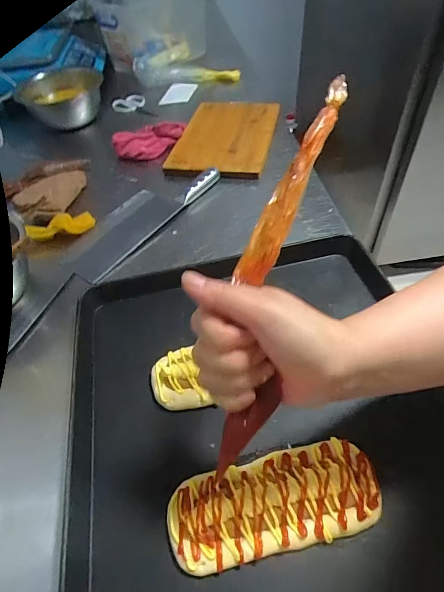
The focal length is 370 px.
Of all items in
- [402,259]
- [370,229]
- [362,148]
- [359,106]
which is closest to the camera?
[359,106]

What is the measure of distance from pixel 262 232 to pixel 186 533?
26.4 cm

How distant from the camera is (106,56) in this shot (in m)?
1.127

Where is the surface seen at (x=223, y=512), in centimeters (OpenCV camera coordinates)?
(0.1, 19.0, 32.7)

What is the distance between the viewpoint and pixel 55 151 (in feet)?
3.010

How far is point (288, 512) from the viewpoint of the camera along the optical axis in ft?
1.063

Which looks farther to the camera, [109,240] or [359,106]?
[359,106]

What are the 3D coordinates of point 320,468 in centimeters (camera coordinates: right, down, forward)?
(9.0, 15.8, 34.1)

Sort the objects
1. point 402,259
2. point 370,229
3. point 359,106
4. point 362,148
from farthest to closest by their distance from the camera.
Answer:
point 402,259 > point 370,229 > point 362,148 > point 359,106

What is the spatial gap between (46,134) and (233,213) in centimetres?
58.0

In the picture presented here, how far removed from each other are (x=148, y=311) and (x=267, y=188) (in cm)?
32.7

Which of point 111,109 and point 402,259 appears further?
point 402,259

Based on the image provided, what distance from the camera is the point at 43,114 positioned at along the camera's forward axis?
2.908 feet

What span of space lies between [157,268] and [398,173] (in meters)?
0.968

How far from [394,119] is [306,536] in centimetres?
126.2

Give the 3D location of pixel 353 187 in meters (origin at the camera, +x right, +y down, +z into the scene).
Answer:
(0.479, -0.396, 1.349)

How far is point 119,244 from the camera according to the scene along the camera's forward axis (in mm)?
610

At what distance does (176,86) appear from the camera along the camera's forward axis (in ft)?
3.376

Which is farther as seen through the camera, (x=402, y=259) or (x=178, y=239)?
(x=402, y=259)

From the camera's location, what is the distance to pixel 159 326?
54.2 centimetres

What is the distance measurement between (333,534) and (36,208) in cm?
61.5

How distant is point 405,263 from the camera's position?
155.8 centimetres

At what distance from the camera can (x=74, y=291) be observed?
0.563m
